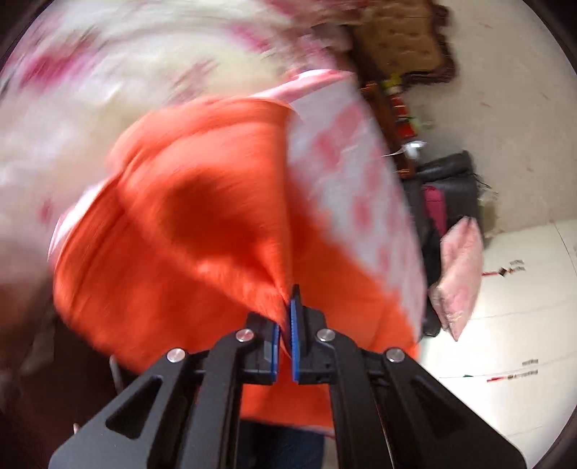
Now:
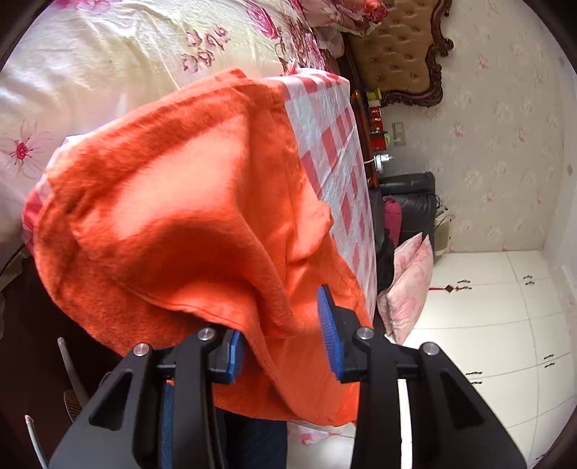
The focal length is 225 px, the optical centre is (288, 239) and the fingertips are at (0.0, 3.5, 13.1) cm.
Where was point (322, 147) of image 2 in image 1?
[314, 153]
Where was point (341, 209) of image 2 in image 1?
[354, 209]
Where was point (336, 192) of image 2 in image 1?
[344, 193]
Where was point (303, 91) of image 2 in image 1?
[290, 99]
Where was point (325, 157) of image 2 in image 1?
[322, 161]
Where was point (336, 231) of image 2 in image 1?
[348, 233]
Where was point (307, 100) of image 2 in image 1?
[295, 107]
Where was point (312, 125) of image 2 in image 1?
[299, 133]
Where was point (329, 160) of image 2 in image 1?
[329, 162]
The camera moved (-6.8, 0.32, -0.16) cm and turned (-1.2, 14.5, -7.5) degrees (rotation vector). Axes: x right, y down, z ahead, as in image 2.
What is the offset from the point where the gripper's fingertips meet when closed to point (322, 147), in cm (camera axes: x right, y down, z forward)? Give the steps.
In image 1: (314, 153)
Lens distortion: small
Corrected for the turn = (314, 153) rotated by (1.2, -14.5, 7.5) degrees = (268, 148)
Shift in x = 268 - 322 = -54 px
Pixels from centre = 268 - 288 = -20 px
Depth = (focal length * move right - pixels from centre * move ahead) / shift = (225 * (-6.8) - (-20) * (-0.16)) / (-54) = (-1530 - 3.2) / (-54) = -1533.2 / (-54) = 28.4 cm
Right of the camera: about 4.5 cm
Down from the camera: about -12.3 cm
Offset = (right, down, depth) - fingertips = (4.5, -12.3, 28.4) - (0.0, 3.5, 13.1) = (4.5, -15.8, 15.3) cm
Would the fingertips close on that exact spot? no
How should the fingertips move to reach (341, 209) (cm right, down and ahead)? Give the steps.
In image 1: (354, 209)
Lens distortion: small
Corrected for the turn = (354, 209) rotated by (1.2, -14.5, 7.5) degrees = (299, 210)
Shift in x = 299 - 341 = -42 px
Pixels from centre = 299 - 288 = 11 px
Depth = (focal length * move right - pixels from centre * move ahead) / shift = (225 * (-6.8) - 11 * (-0.16)) / (-42) = (-1530 - (-1.76)) / (-42) = -1528.24 / (-42) = 36.4 cm
Right of the camera: about 8.8 cm
Down from the camera: about -5.0 cm
Offset = (right, down, depth) - fingertips = (8.8, -5.0, 36.4) - (0.0, 3.5, 13.1) = (8.8, -8.5, 23.3) cm
Would the fingertips close on that exact spot? no
